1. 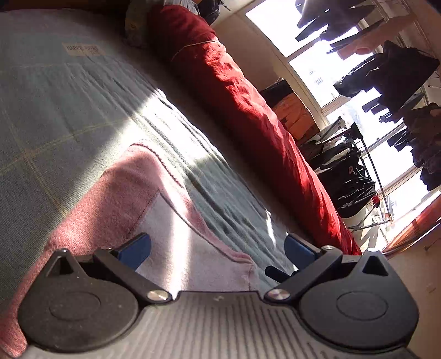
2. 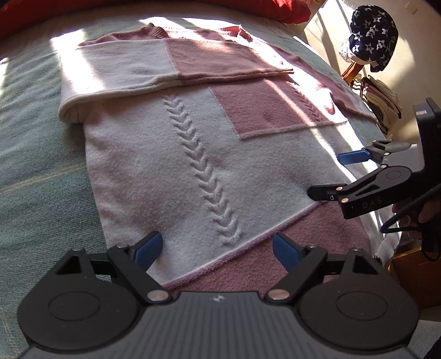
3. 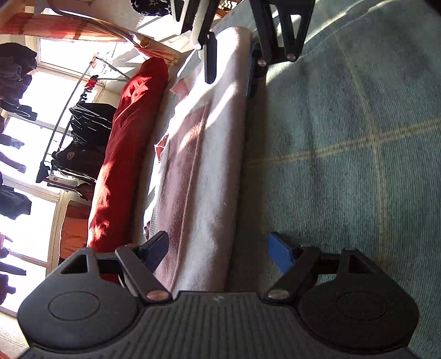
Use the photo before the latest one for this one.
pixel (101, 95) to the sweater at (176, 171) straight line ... 0.110 m
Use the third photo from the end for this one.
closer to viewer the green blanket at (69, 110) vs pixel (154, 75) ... the green blanket at (69, 110)
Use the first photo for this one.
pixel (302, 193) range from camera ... 0.741 m
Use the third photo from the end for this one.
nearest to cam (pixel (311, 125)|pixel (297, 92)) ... pixel (311, 125)
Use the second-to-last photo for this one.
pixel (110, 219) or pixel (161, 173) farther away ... pixel (161, 173)
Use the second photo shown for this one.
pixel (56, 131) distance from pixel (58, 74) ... 0.111 m
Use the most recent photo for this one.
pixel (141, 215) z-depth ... 0.510 m
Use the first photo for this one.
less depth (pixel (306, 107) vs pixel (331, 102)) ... pixel (306, 107)
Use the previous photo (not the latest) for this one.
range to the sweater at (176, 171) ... 0.174 m
